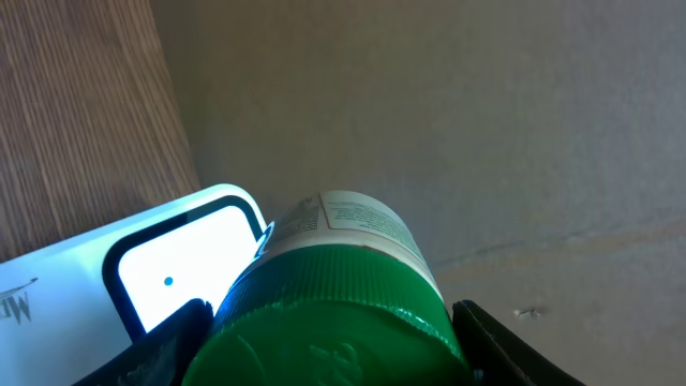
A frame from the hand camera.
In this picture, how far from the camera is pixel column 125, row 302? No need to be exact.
0.15 m.
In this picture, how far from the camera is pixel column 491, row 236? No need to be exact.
0.24 m.
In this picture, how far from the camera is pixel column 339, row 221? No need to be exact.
0.10 m.
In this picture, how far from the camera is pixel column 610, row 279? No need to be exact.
0.21 m.
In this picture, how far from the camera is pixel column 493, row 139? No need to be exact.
0.24 m.
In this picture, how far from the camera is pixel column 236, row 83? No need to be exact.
0.31 m.
